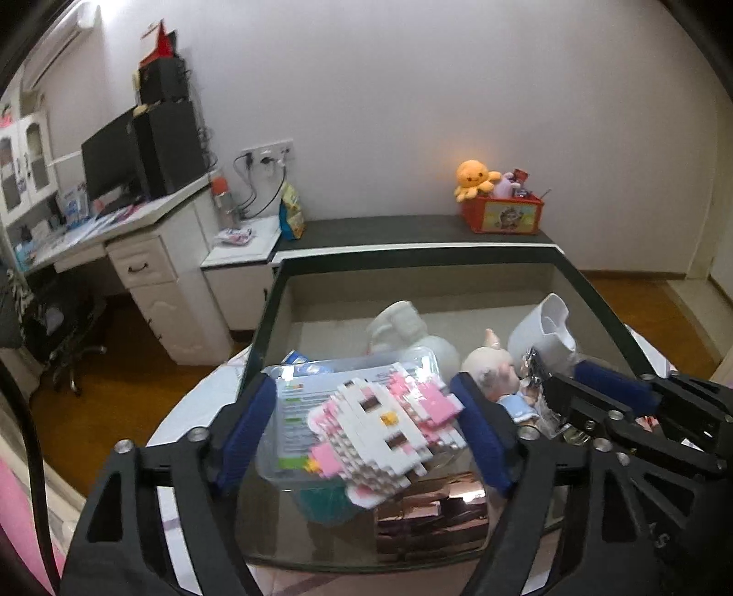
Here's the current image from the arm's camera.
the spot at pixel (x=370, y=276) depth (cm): 25.0
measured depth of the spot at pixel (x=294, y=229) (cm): 107.6
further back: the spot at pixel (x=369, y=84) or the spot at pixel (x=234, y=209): spot at pixel (x=234, y=209)
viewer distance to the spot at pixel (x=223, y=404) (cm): 18.9
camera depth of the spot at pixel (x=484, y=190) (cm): 94.1
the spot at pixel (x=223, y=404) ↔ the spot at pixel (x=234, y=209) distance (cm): 114.3
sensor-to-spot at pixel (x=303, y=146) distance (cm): 102.2
